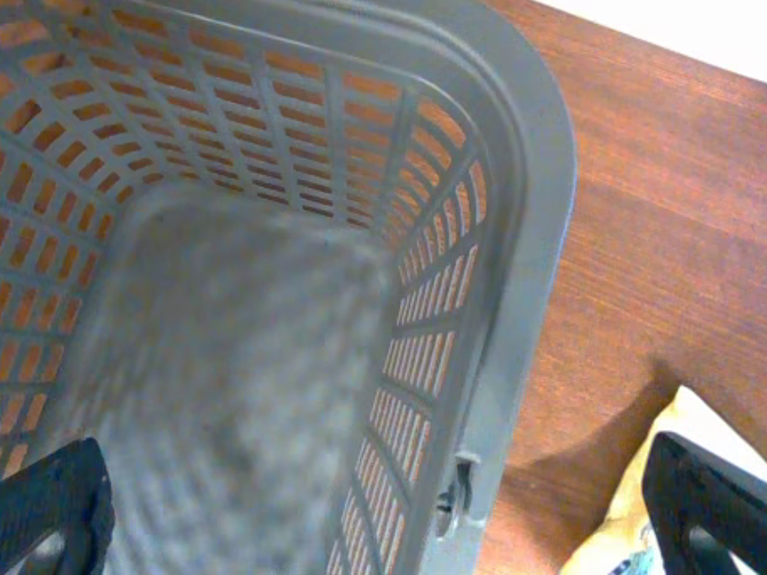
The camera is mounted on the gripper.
the grey basket at pixel <207, 177> side relative to gripper (left/right) - left
